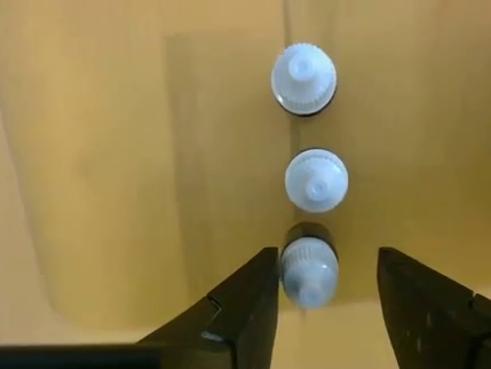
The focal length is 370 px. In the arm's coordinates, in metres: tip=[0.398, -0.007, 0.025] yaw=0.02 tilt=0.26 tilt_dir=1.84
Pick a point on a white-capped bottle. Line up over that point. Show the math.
White-capped bottle: at (308, 264)
Where the gripper would land: (334, 267)
Gap right in the image ≈ -0.008 m
Gap up in the image ≈ 0.003 m
Image right, in the arm's axes = (cos(yaw), sin(yaw)) = (cos(0.02), sin(0.02)) = (1.000, 0.020)
Image up, in the arm's axes = (-sin(yaw), cos(yaw)) = (-0.020, 1.000)
Move = gap right * image right + gap up * image up = -0.008 * (1.000, 0.020) + 0.003 * (-0.020, 1.000) = (-0.008, 0.003) m
New position = tip + move = (0.398, -0.007) + (-0.008, 0.003) = (0.390, -0.004) m
Distance to move = sqrt((-0.008)^2 + 0.003^2) = 0.009 m
Lined up before moving (within 0.02 m)? 0.009 < 0.02, so yes
